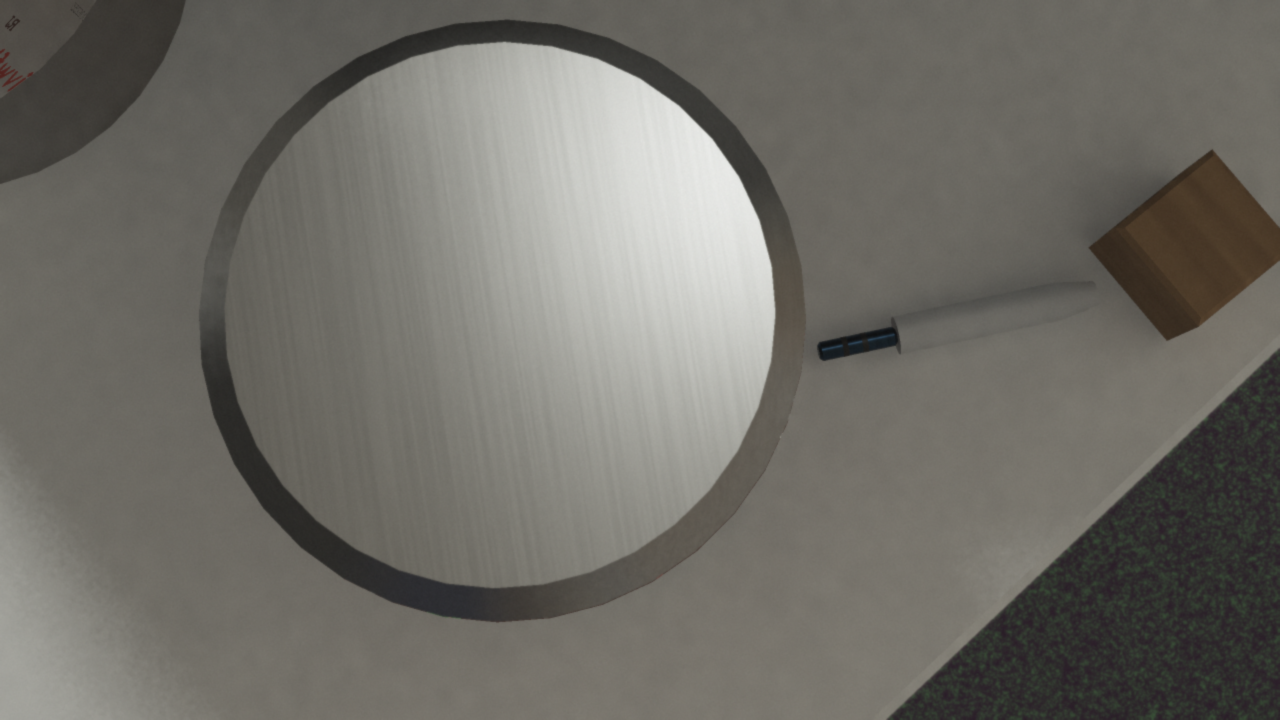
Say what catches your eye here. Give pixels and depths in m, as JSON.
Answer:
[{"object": "can", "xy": [502, 320], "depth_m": 0.228}]

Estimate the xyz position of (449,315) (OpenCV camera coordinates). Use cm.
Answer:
(-2.3, -0.5, 22.8)

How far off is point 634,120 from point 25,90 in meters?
0.125

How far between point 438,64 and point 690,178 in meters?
0.034

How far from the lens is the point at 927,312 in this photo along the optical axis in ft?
1.092

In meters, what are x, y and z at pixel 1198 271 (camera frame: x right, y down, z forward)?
(0.093, -0.015, 0.317)

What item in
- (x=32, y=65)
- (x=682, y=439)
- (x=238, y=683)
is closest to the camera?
(x=682, y=439)

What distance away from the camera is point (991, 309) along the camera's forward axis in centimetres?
33.2

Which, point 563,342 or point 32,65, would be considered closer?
point 563,342

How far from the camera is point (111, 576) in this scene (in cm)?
33.4

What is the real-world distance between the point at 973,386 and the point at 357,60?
0.476 ft

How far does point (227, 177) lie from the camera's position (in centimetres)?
34.2

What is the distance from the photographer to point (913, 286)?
0.339 meters

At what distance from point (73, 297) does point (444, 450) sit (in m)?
0.139

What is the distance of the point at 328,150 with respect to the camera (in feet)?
0.755

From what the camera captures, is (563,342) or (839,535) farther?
(839,535)

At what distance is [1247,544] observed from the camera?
1196mm

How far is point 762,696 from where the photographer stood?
0.331 meters
